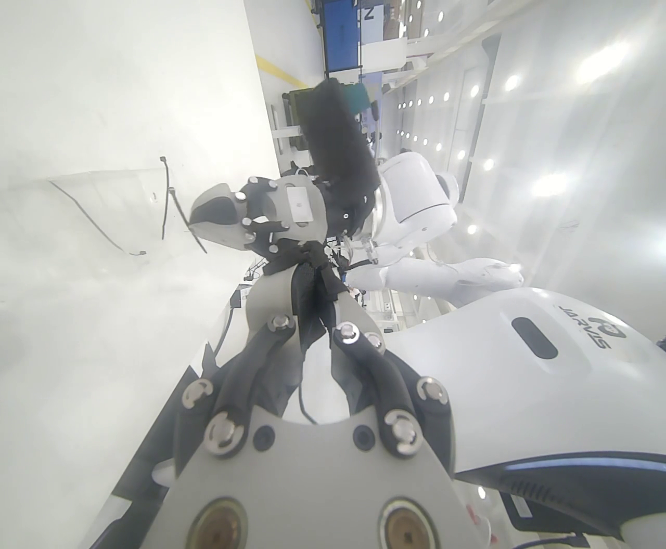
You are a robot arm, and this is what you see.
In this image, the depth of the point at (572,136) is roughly 334.5 centimeters.
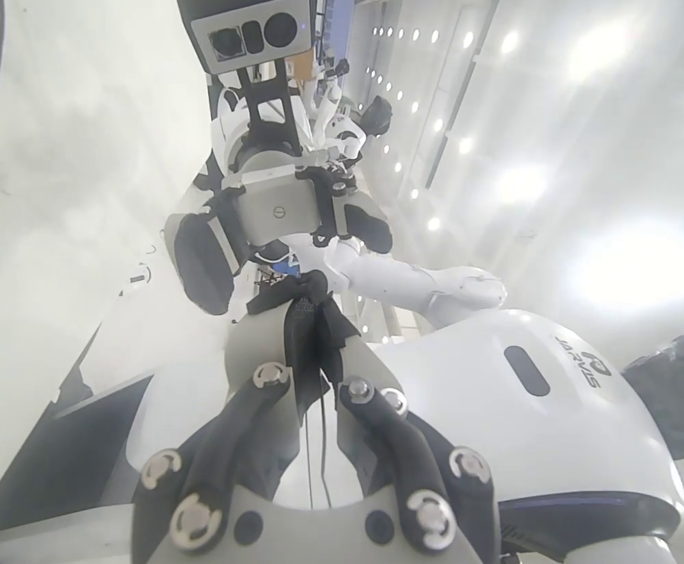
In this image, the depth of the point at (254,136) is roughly 24.9 centimeters.
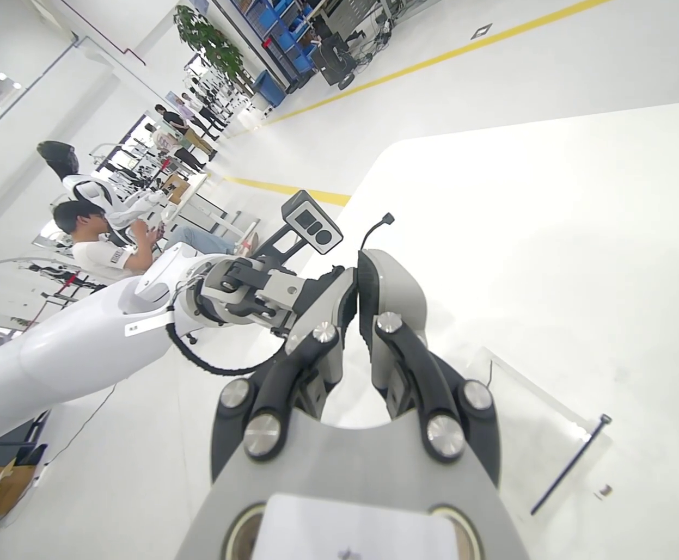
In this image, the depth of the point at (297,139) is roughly 324.2 centimeters.
